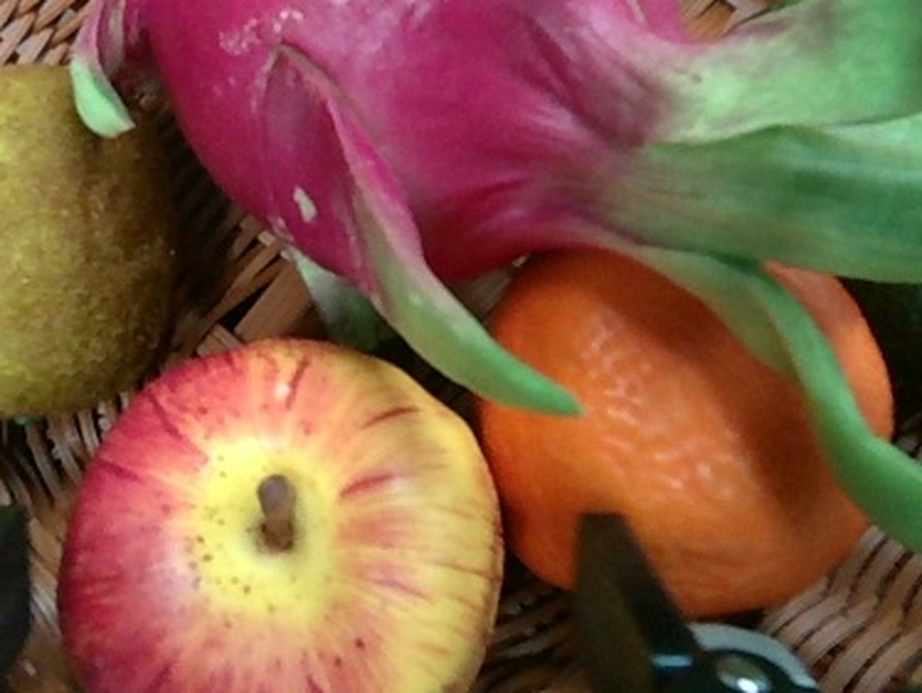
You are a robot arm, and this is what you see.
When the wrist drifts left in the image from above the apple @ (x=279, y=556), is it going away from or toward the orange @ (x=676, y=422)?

away from

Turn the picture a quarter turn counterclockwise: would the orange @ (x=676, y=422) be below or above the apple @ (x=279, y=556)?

above

